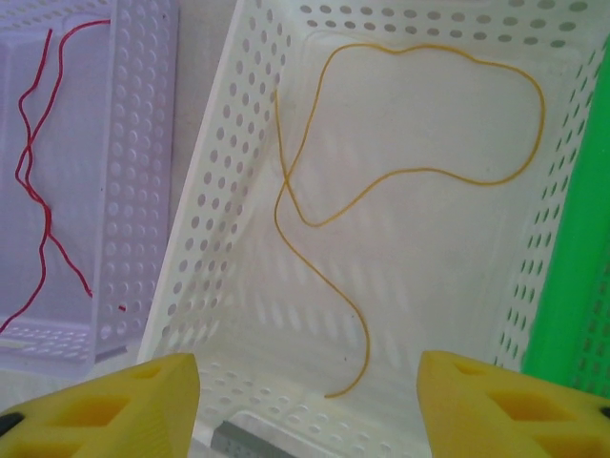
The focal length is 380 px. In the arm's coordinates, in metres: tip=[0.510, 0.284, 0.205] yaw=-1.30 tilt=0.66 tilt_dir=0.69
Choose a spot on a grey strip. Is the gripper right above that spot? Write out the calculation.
Grey strip: pixel (232, 441)
Going straight down, the gripper lands at: (382, 312)
Gap right in the image ≈ -0.078 m
Gap up in the image ≈ -0.067 m
Image right, in the arm's axes = (cos(yaw), sin(yaw)) = (cos(-1.30), sin(-1.30)) = (0.267, -0.964)
Image up, in the arm's axes = (-sin(yaw), cos(yaw)) = (0.964, 0.267)
Move = gap right × image right + gap up × image up = -0.078 × (0.267, -0.964) + (-0.067) × (0.964, 0.267) = (-0.085, 0.057) m
New position = tip + move = (0.510, 0.284) + (-0.085, 0.057) = (0.425, 0.341) m
Length of the move = √((-0.085)² + 0.057²) = 0.102 m
Lined up (within 0.02 m)? 0.102 ≥ 0.02, so no
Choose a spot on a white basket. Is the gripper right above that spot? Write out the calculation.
White basket: pixel (441, 258)
Going straight down, the gripper lands at: (382, 312)
Gap right in the image ≈ 0.041 m
Gap up in the image ≈ 0.037 m
Image right, in the arm's axes = (cos(yaw), sin(yaw)) = (cos(-1.30), sin(-1.30)) = (0.267, -0.964)
Image up, in the arm's axes = (-sin(yaw), cos(yaw)) = (0.964, 0.267)
Move = gap right × image right + gap up × image up = 0.041 × (0.267, -0.964) + 0.037 × (0.964, 0.267) = (0.047, -0.030) m
New position = tip + move = (0.510, 0.284) + (0.047, -0.030) = (0.557, 0.254) m
Length of the move = √(0.047² + (-0.030)²) = 0.056 m
Lined up (within 0.02 m)? 0.056 ≥ 0.02, so no
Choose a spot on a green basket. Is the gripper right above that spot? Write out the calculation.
Green basket: pixel (568, 350)
Going straight down, the gripper lands at: (382, 312)
Gap right in the image ≈ 0.083 m
Gap up in the image ≈ -0.007 m
Image right, in the arm's axes = (cos(yaw), sin(yaw)) = (cos(-1.30), sin(-1.30)) = (0.267, -0.964)
Image up, in the arm's axes = (-sin(yaw), cos(yaw)) = (0.964, 0.267)
Move = gap right × image right + gap up × image up = 0.083 × (0.267, -0.964) + (-0.007) × (0.964, 0.267) = (0.015, -0.082) m
New position = tip + move = (0.510, 0.284) + (0.015, -0.082) = (0.525, 0.202) m
Length of the move = √(0.015² + (-0.082)²) = 0.083 m
Lined up (within 0.02 m)? 0.083 ≥ 0.02, so no
